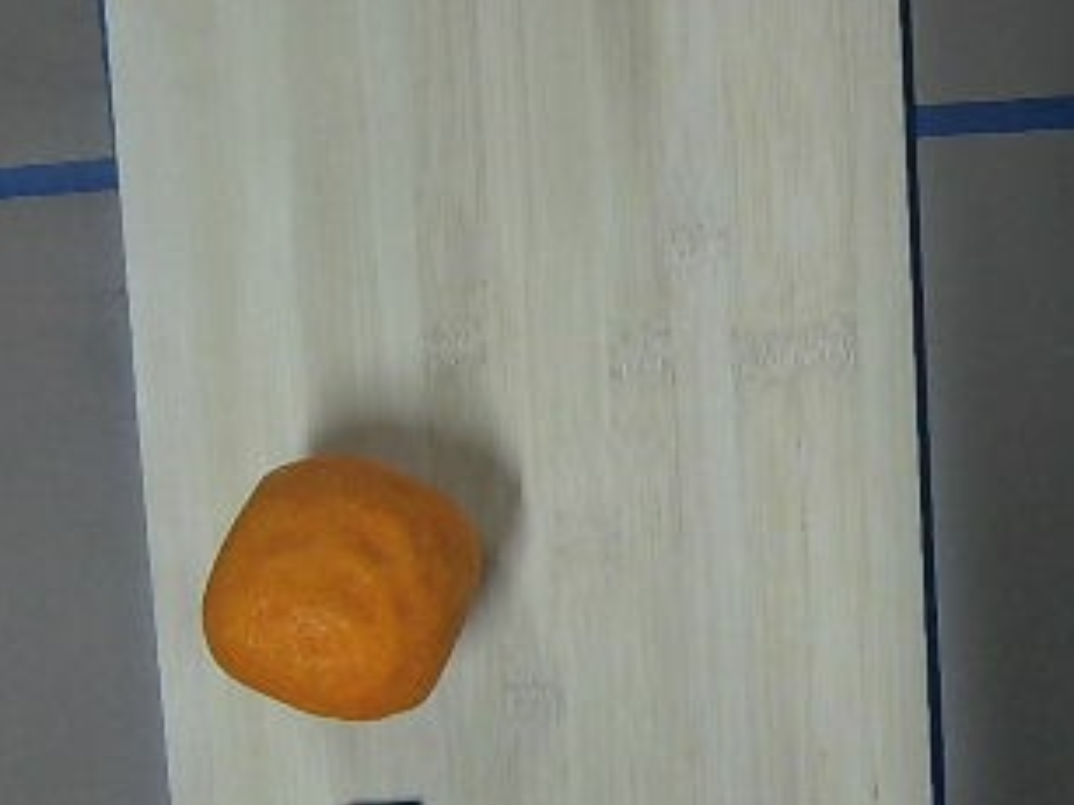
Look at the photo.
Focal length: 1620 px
object width the orange at <348, 568> = 2.6 inches.
the orange at <348, 568> camera depth = 17.2 inches.
